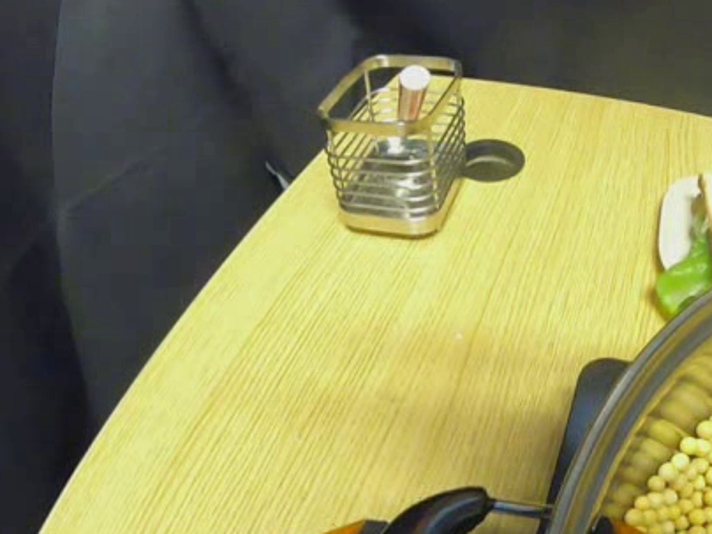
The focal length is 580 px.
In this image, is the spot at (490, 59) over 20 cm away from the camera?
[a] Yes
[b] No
[a] Yes
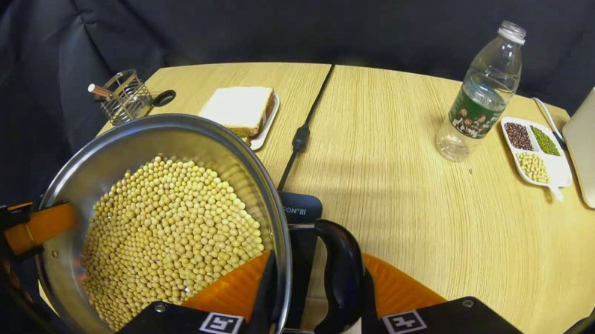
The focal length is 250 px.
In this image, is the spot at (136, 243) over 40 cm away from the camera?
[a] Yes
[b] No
[b] No
